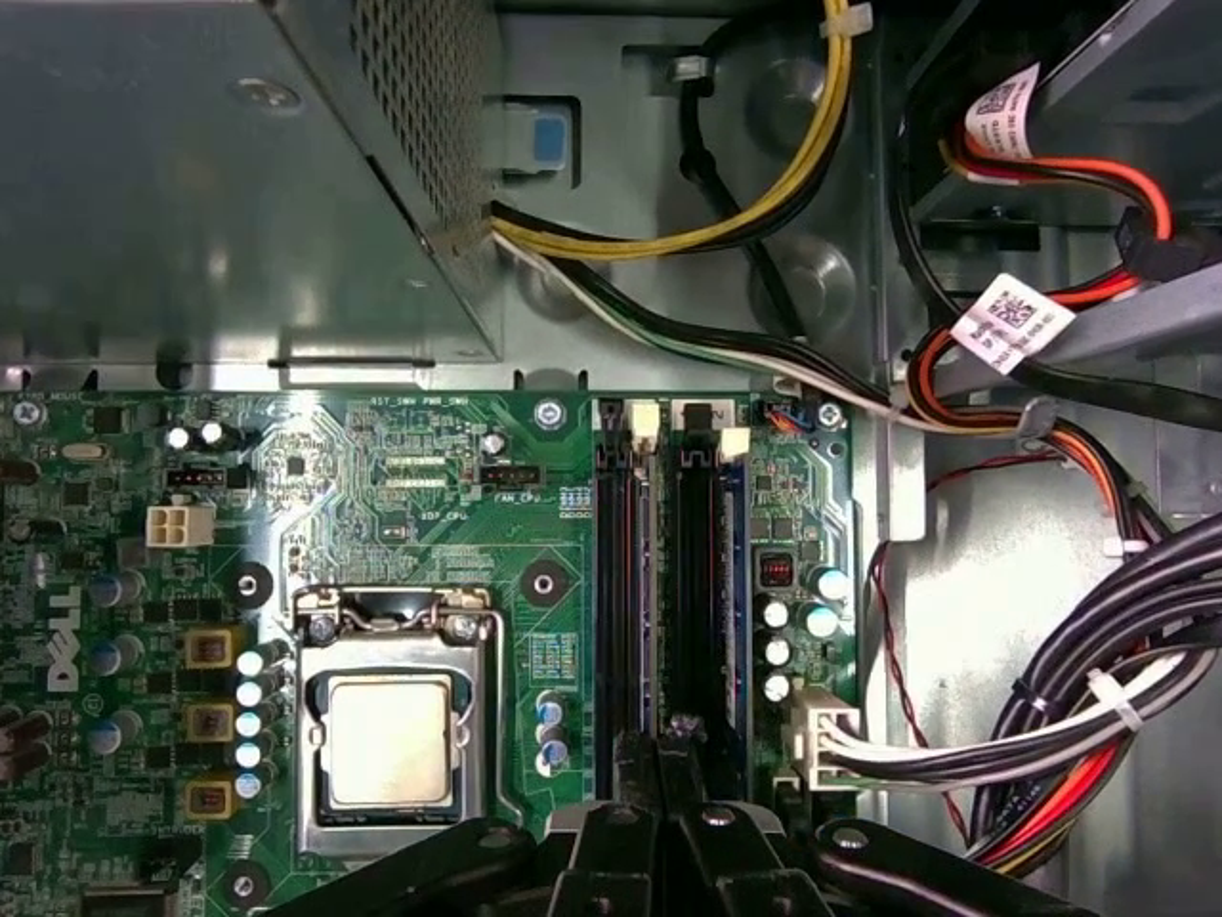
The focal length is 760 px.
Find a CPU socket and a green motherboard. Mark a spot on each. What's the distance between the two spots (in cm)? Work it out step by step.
CPU socket: at (401, 667), depth ≈ 18.8 cm
Green motherboard: at (193, 539), depth ≈ 18.4 cm
Offset in the image plane ≈ 5.9 cm
Depth offset = 18.8 - 18.4 = 0.4 cm
Straight-line distance = √(offset in the image plane² + depth offset²) = √(5.9² + 0.4²) = 5.9 cm
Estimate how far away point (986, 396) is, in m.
0.190
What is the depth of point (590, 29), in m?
0.212
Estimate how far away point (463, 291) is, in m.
0.141
